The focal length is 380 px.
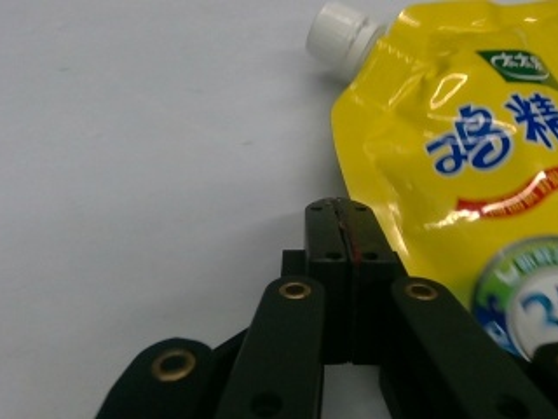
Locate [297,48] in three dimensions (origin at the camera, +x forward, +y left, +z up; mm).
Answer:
(158, -8, 68)

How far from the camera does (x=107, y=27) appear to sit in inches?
6.43

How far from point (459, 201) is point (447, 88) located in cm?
3.3

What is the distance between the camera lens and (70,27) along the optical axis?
0.536 ft

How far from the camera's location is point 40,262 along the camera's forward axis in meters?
0.112

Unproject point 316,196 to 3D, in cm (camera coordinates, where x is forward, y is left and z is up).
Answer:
(12.3, -1.2, 0.4)

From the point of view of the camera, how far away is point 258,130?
0.136m

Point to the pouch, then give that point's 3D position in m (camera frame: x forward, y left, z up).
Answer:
(523, 147), at (0.088, -0.059, 0.015)

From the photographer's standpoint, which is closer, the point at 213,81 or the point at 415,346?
the point at 415,346

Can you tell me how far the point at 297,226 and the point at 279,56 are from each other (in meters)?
0.078

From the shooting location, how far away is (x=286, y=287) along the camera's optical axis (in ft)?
0.235

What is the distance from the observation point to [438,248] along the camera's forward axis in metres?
0.084

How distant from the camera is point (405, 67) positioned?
4.25 inches

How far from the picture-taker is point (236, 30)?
0.535 ft

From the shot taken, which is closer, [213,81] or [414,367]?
[414,367]

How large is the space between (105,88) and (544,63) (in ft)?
0.497

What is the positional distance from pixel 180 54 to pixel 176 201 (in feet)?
0.228

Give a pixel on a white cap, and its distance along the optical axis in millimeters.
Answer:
(339, 35), 132 millimeters

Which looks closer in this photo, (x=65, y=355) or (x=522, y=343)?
(x=522, y=343)
